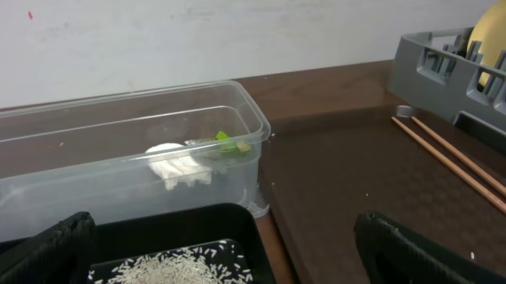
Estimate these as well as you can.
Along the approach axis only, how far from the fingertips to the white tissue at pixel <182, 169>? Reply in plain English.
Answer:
Moving straight along its axis, the tool tip reaches the level of the white tissue at pixel <182, 169> after 14.5 centimeters.
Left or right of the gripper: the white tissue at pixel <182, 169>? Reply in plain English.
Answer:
The side of the gripper that the white tissue at pixel <182, 169> is on is the left.
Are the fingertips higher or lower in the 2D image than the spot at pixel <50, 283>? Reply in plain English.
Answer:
In the 2D image, the fingertips appear higher than the spot at pixel <50, 283>.
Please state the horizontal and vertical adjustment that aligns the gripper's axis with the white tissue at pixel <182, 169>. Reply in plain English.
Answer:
To center the white tissue at pixel <182, 169> on the tool axis, the gripper moves 3.8 centimeters left and 7.8 centimeters down.
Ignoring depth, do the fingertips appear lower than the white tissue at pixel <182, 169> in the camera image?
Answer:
Yes.
